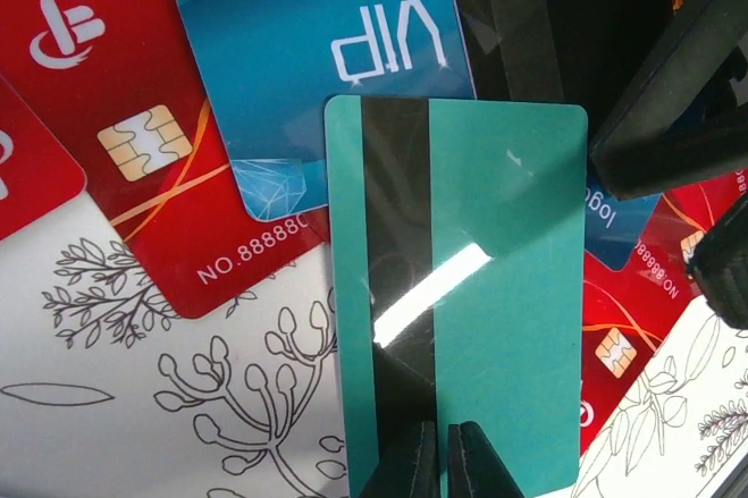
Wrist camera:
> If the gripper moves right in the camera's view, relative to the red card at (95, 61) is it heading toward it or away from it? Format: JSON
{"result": "away from it"}
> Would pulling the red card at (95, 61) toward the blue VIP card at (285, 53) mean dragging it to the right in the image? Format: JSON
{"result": "yes"}
